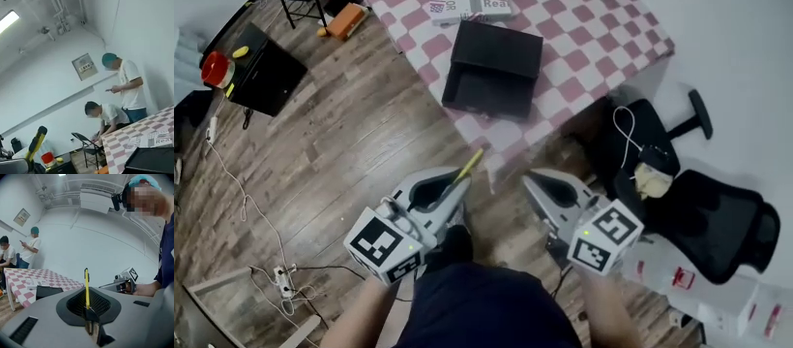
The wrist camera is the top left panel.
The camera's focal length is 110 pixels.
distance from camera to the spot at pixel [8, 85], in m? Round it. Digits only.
2.89

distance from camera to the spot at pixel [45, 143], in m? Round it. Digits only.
2.29

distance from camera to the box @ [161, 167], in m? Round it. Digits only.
0.29

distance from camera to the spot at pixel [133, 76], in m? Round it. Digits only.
1.28

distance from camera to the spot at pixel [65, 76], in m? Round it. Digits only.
2.89

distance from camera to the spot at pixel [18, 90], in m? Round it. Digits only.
2.87

